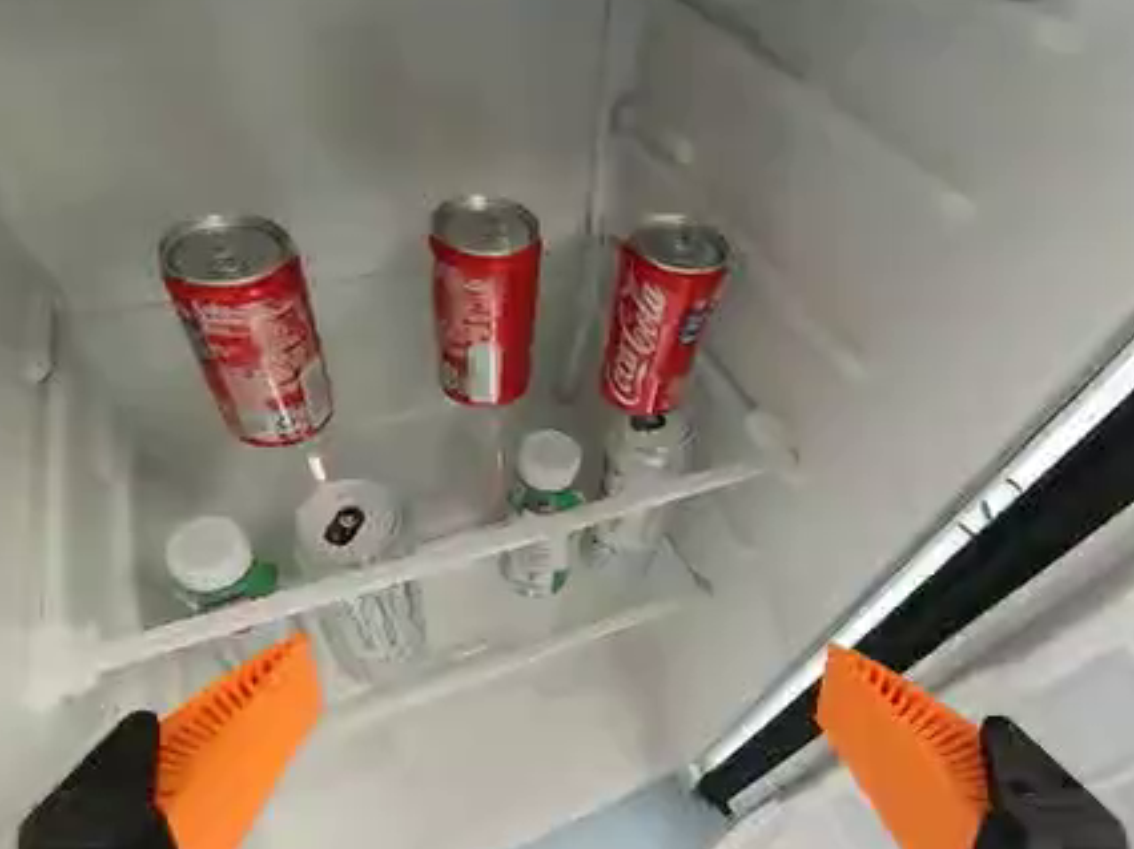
[request] Is it wrong to say the red can located at (227, 264) isn't to the left of the small bottle located at (547, 461)?
[reply] Yes.
[request] To slide the small bottle located at (547, 461) toward the red can located at (227, 264), which way do I push it, left or right, from the camera's view?
[reply] Left.
